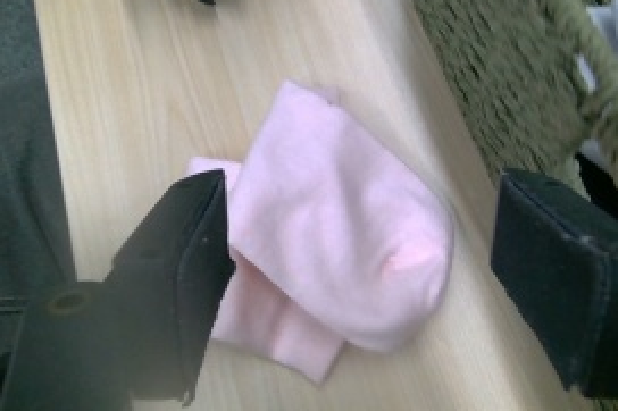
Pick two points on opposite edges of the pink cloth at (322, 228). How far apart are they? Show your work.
Physical span: about 11.2 cm
Opposite edges: (215, 336), (394, 157)
Span in pixels = sqrt((394 - 215)^2 + (336 - 157)^2) = 253 px
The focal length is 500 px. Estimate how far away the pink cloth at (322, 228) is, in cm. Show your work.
Distance = focal length * physical span / span in pixels = 500 * 11.2 / 253 = 22.1 cm
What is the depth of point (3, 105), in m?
0.386
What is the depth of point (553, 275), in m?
0.078
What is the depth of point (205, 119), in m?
0.267
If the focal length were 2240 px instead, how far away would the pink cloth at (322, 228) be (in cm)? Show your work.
Distance = focal length * physical span / span in pixels = 2240 * 11.2 / 253 = 99.2 cm
